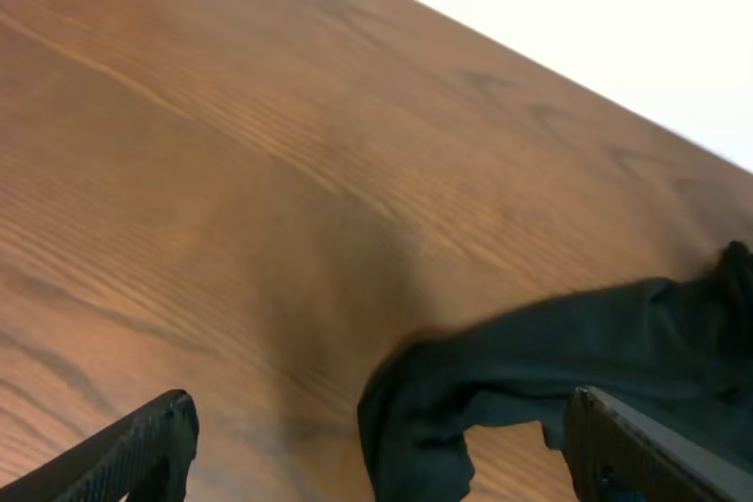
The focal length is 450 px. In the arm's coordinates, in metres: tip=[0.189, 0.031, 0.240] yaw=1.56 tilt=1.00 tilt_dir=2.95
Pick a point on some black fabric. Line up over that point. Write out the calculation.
Black fabric: pixel (678, 346)
Going straight down, the gripper lands at: (278, 475)
Offset right in the image ≈ 0.347 m
Offset up in the image ≈ 0.114 m
Image right, in the arm's axes = (cos(yaw), sin(yaw)) = (cos(1.56), sin(1.56)) = (0.011, 1.000)
Image up, in the arm's axes = (-sin(yaw), cos(yaw)) = (-1.000, 0.011)
Move = offset right × image right + offset up × image up = 0.347 × (0.011, 1.000) + 0.114 × (-1.000, 0.011) = (-0.110, 0.348) m
New position = tip + move = (0.189, 0.031) + (-0.110, 0.348) = (0.079, 0.379) m
Distance to move = √((-0.110)² + 0.348²) = 0.365 m
Already lined up (within 0.02 m)? 0.365 ≥ 0.02, so no
